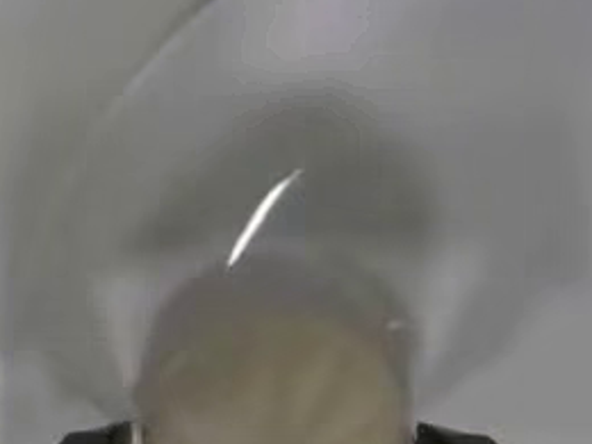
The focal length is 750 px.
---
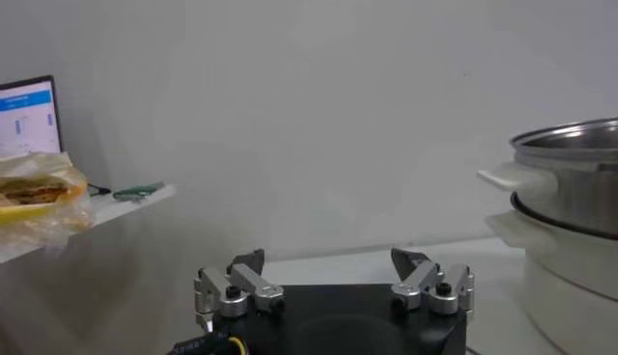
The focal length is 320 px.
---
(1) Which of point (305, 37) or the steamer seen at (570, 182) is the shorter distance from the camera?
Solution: the steamer seen at (570, 182)
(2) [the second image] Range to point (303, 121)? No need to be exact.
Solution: about 650 mm
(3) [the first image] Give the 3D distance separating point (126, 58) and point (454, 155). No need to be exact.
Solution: about 108 mm
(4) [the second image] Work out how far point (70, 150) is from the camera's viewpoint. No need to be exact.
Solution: about 741 mm
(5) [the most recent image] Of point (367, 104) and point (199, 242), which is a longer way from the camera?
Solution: point (199, 242)
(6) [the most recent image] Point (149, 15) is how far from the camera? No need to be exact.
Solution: about 653 mm
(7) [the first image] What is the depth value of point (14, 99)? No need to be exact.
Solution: about 232 mm
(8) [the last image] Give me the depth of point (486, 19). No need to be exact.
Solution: about 569 mm
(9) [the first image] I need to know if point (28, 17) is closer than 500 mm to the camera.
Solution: yes
